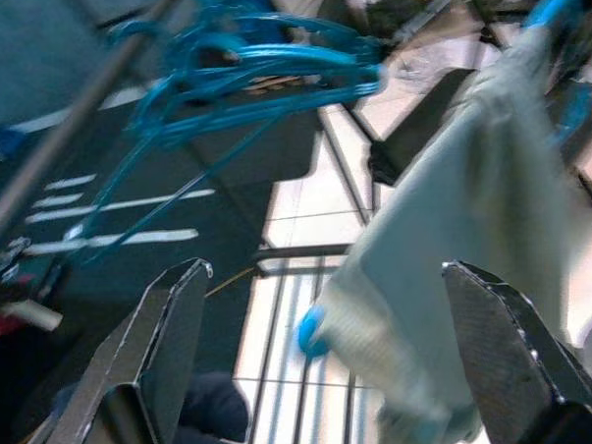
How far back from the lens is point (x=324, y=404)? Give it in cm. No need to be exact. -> approximately 91 centimetres
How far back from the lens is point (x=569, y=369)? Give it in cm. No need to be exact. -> approximately 7 centimetres
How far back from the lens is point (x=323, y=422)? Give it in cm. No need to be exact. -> approximately 89 centimetres
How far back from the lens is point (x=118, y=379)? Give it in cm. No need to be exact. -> approximately 6 centimetres
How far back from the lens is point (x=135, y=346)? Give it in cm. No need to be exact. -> approximately 7 centimetres
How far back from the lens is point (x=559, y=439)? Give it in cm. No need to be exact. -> approximately 7 centimetres
